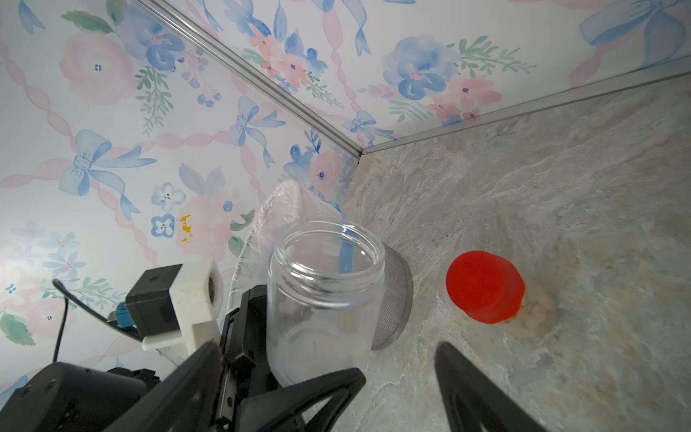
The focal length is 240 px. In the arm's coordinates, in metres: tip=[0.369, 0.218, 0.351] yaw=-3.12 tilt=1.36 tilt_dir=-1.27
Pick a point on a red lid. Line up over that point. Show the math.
Red lid: at (486, 287)
Where the gripper would land: (594, 424)
Gap right in the picture ≈ -0.001 m
Gap up in the picture ≈ 0.097 m
Picture right, in the arm's axes = (cos(yaw), sin(yaw)) = (cos(-3.12), sin(-3.12)) = (-1.000, -0.022)
Picture up, in the arm's axes = (-sin(yaw), cos(yaw)) = (0.022, -1.000)
Move = gap right × picture right + gap up × picture up = -0.001 × (-1.000, -0.022) + 0.097 × (0.022, -1.000) = (0.003, -0.097) m
New position = tip + move = (0.369, 0.218) + (0.003, -0.097) = (0.372, 0.121) m
Distance to move = √(0.003² + (-0.097)²) = 0.097 m
Lined up to begin with (within 0.02 m)? 0.097 ≥ 0.02, so no
